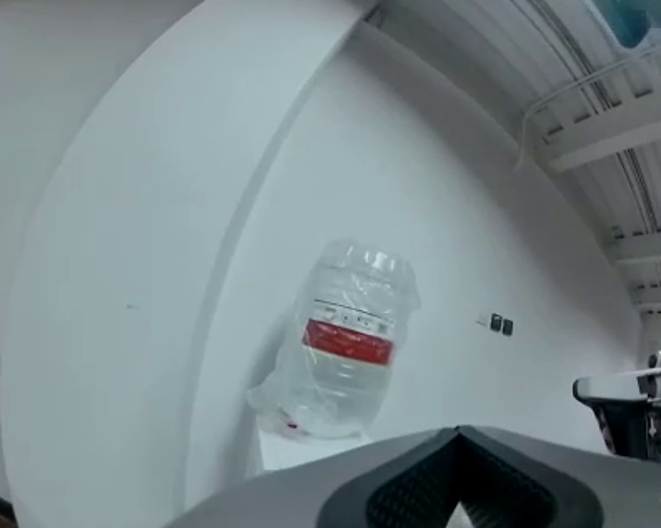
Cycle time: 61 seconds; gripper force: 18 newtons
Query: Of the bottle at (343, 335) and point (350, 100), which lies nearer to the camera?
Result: The bottle at (343, 335).
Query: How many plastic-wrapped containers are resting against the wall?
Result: Just one
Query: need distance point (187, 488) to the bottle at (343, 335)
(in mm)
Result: Roughly 827 mm.
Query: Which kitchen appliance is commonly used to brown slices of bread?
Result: A toaster
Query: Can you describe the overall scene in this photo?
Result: A large clear container wrapped in transparent plastic, with a red and white label, sits on a white support against pale walls. A dark-tipped gripper reaches in from the bottom edge, and an exposed ceiling with beams and pipes shows at the upper right.
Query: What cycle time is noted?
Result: 61 seconds
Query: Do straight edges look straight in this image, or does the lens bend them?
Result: The wide-angle lens bends them into noticeable curves.
